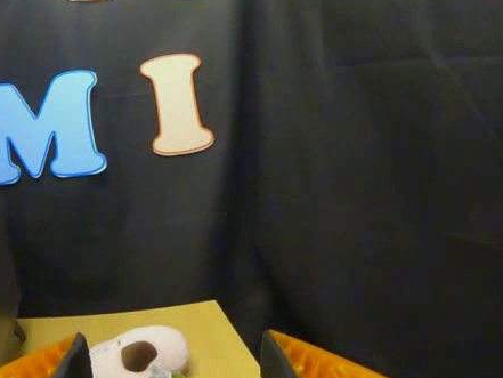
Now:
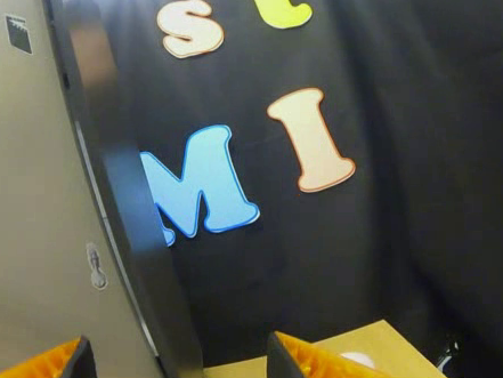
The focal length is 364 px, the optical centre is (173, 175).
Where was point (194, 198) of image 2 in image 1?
[45, 138]
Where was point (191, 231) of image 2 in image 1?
[36, 171]
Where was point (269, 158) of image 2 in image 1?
[129, 113]
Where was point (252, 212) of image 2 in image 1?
[99, 164]
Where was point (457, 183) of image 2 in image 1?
[317, 175]
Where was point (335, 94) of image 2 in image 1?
[213, 65]
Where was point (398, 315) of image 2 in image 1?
[233, 299]
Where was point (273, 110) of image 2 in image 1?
[146, 67]
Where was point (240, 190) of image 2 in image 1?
[92, 138]
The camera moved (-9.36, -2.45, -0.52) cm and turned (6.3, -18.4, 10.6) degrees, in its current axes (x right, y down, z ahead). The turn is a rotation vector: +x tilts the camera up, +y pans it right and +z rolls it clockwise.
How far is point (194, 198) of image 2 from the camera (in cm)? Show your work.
In image 1: (45, 138)
Lens distortion: too large to triangulate
Depth ≈ 93.4 cm
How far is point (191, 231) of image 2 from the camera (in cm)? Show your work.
In image 1: (36, 171)
Lens distortion: too large to triangulate
Depth ≈ 91.8 cm
